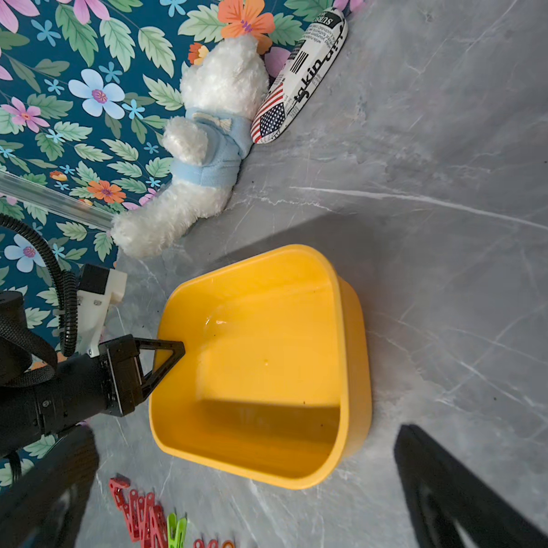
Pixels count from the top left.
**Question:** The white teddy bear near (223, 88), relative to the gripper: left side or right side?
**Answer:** Left

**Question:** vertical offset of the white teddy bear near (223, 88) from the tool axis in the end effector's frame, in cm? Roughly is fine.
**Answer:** 10 cm up

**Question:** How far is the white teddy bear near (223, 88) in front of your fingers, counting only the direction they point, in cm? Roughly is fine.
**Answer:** 37 cm

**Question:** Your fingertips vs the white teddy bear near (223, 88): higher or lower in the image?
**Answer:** Lower

